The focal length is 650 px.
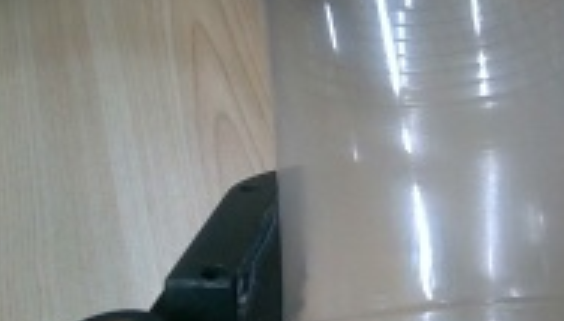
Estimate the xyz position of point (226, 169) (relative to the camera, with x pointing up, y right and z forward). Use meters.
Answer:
(-0.004, -0.020, 0.254)

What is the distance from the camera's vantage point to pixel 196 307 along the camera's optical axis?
0.239 ft

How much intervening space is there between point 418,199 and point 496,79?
17mm

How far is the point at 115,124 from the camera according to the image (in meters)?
0.277

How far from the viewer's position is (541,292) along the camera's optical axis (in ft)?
0.237

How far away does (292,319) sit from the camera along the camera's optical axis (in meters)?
0.084

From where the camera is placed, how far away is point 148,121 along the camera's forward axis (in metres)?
0.273

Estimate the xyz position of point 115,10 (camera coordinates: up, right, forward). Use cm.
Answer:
(6.6, -7.1, 30.6)

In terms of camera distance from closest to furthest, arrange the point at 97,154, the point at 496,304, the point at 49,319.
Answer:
the point at 496,304
the point at 49,319
the point at 97,154

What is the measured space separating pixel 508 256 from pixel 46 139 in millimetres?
241

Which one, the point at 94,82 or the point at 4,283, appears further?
the point at 94,82

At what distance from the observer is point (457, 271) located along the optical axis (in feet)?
0.241

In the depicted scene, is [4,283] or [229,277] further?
[4,283]

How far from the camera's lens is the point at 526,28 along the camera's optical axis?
76 mm

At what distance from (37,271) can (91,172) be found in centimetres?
4.2

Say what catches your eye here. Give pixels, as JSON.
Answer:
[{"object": "clear plastic cup", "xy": [448, 103]}]

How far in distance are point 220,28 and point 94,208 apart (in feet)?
0.298

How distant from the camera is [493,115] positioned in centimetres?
7.5
